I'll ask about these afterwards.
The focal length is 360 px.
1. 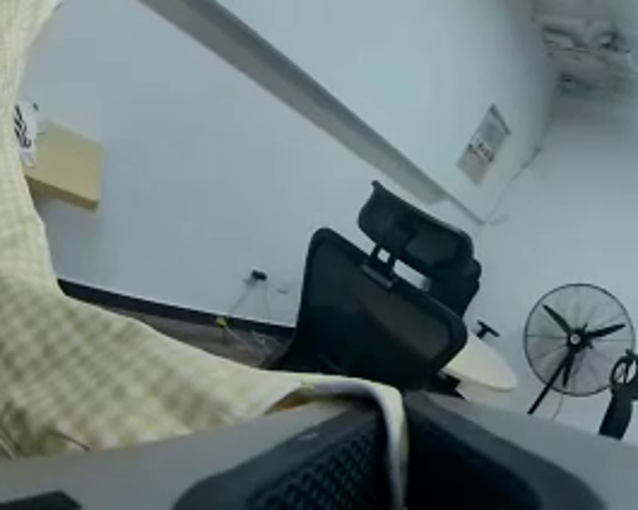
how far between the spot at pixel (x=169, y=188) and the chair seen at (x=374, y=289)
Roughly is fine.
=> About 4ft apart.
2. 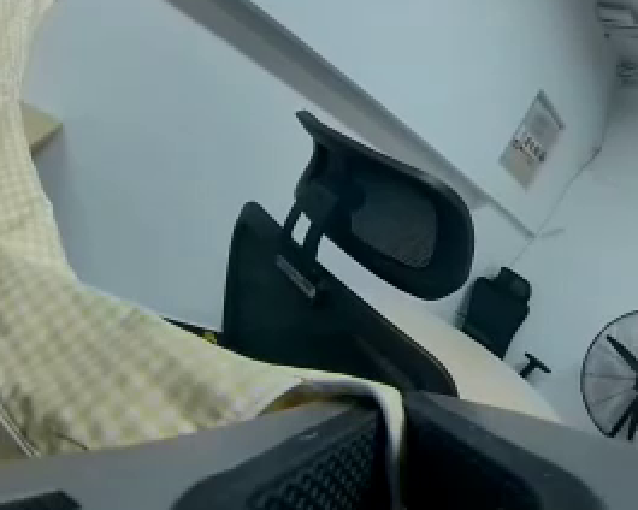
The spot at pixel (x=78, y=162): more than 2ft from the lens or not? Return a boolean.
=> True
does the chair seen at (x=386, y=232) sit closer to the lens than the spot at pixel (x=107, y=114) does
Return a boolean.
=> True
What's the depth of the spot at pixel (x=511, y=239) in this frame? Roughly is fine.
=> It's roughly 8ft from the lens.
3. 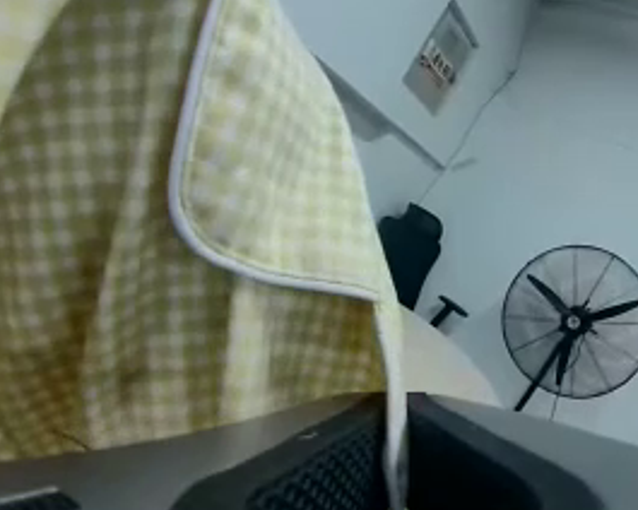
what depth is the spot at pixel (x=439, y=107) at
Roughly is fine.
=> That's 6ft.
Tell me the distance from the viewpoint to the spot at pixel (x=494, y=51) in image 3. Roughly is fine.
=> 7ft or so.
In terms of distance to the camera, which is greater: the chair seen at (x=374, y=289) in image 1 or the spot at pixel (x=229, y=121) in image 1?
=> It's the spot at pixel (x=229, y=121) in image 1.
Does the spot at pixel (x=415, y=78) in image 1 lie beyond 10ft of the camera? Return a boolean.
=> False
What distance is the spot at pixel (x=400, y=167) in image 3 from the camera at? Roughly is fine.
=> Estimated at 7ft.
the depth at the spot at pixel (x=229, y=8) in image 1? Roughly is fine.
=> That's 4ft.
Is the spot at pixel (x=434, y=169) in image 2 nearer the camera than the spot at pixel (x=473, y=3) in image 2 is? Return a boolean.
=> False
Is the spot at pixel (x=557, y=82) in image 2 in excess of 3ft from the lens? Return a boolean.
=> True
